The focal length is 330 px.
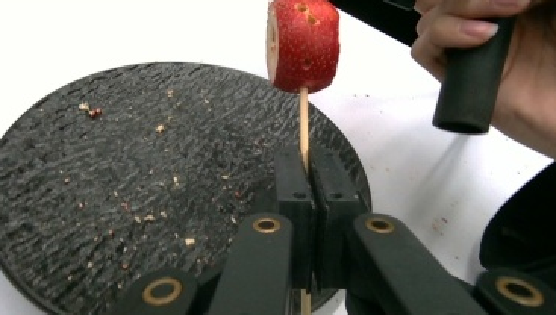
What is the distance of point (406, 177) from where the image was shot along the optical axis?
0.262 m

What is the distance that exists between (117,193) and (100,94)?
81mm

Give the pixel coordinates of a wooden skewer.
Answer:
(302, 121)

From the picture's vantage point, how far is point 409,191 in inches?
9.92

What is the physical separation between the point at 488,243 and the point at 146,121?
224mm

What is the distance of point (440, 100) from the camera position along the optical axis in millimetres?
157

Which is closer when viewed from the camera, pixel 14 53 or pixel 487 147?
pixel 14 53

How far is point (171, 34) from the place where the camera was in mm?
338

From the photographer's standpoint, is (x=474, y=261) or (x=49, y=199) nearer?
(x=49, y=199)

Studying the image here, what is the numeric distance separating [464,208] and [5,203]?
0.287 meters

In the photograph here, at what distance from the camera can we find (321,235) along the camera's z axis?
8.0cm

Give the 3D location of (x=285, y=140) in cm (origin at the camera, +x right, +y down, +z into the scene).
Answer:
(0.5, -1.3, 24.0)

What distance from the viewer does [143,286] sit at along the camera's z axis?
0.190 ft

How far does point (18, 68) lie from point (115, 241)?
0.184 meters

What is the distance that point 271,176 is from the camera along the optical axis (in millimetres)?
215

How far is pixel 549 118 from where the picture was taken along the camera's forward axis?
147mm

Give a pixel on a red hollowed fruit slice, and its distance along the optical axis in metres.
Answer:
[302, 43], 0.093 metres

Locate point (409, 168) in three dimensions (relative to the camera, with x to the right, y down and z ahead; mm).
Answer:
(108, 9, 272)
